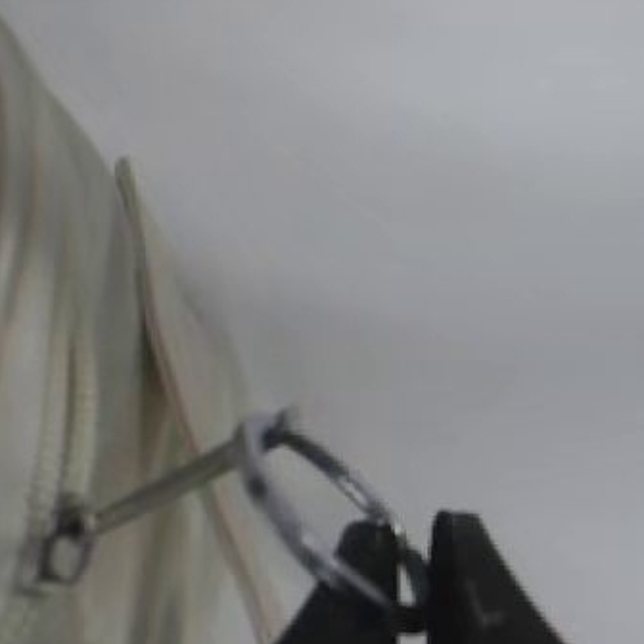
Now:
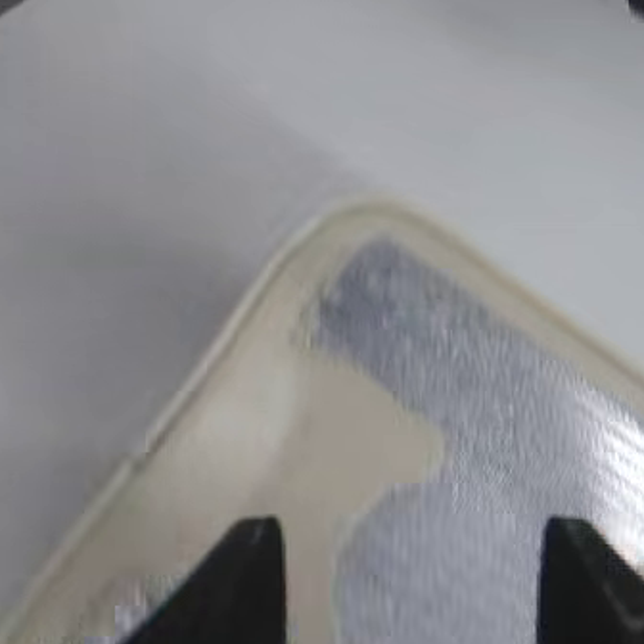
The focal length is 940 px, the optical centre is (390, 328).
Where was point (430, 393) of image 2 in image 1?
out of view
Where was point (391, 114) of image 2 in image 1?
out of view
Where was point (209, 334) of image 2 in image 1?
out of view
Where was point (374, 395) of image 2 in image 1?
out of view
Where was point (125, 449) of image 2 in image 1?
out of view
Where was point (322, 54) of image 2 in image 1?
out of view
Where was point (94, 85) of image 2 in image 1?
out of view
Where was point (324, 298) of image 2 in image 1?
out of view
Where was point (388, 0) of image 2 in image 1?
out of view
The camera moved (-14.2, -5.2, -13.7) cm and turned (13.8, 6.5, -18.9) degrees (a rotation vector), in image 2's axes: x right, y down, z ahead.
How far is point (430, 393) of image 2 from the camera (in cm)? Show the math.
Same point in image 1: out of view, so can't triangulate
Depth by eye ≈ 25.7 cm
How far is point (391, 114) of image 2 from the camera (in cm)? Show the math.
Same point in image 1: out of view, so can't triangulate
Depth by eye ≈ 50.8 cm
